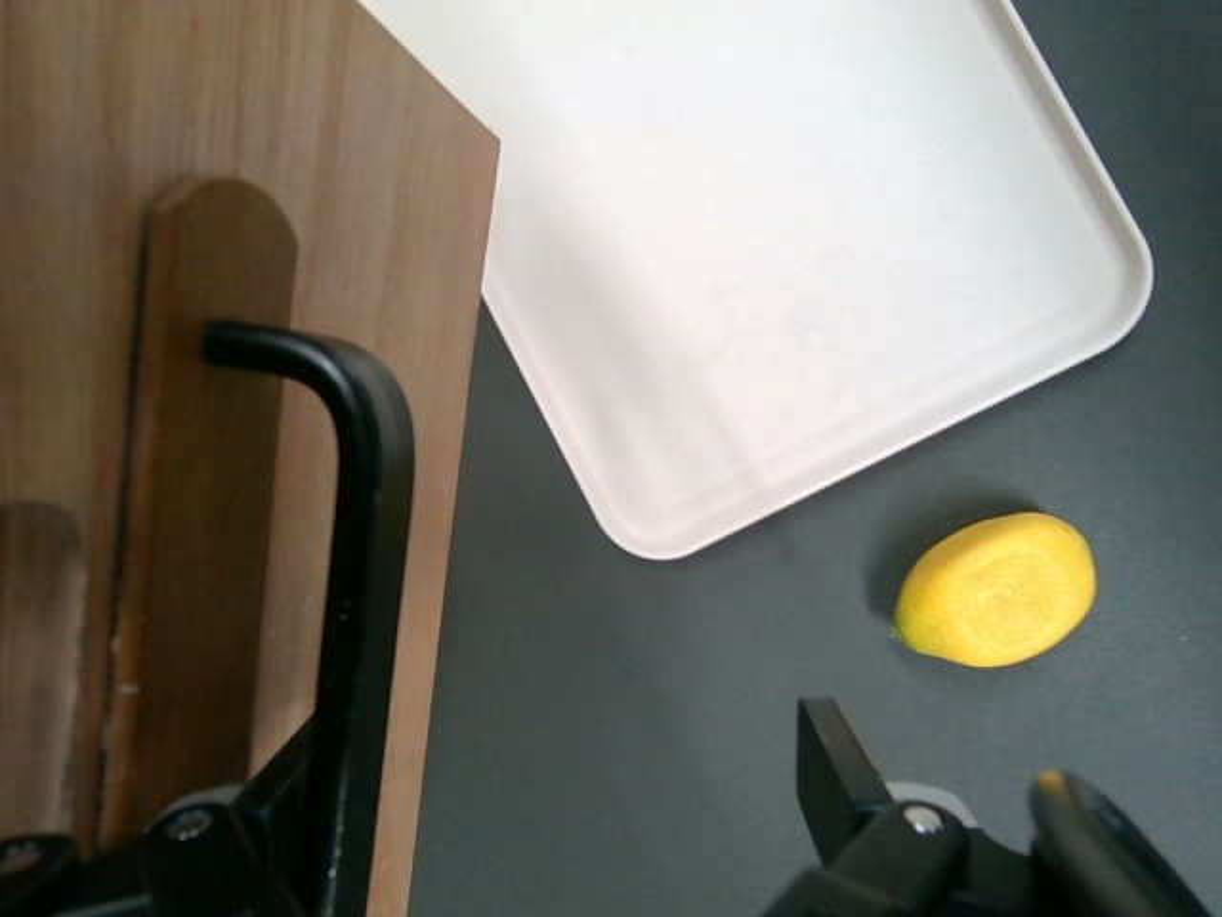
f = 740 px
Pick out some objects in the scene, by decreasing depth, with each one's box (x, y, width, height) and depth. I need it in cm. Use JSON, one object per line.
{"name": "white tray", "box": [367, 0, 786, 558], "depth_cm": 35.2}
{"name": "yellow lemon", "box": [895, 512, 201, 155], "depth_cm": 30.2}
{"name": "wooden box with handle", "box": [0, 0, 496, 913], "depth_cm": 11.0}

